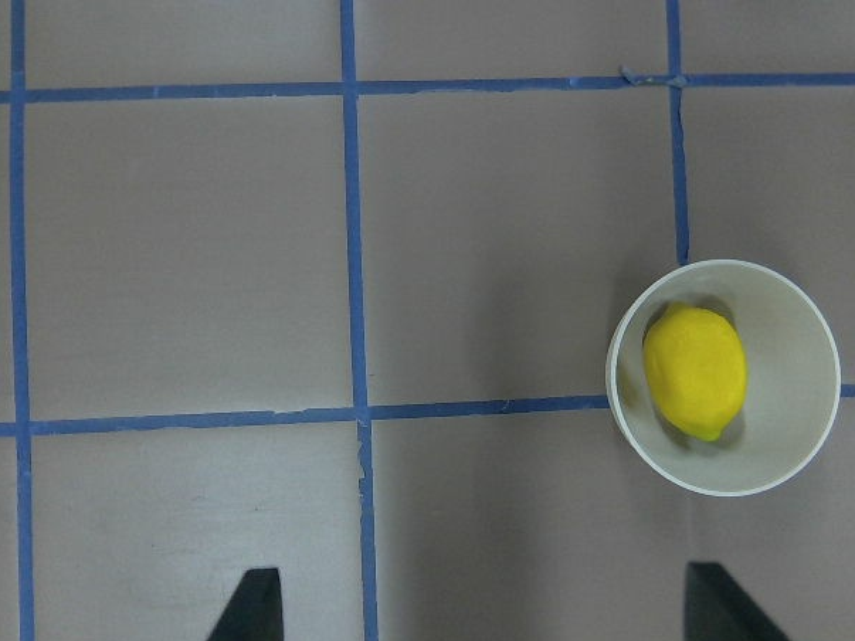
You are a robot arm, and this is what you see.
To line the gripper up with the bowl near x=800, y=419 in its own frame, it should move 9in right and 1in down.
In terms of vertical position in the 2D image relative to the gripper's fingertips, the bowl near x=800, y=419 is further up.
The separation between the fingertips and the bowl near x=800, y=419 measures 14in.
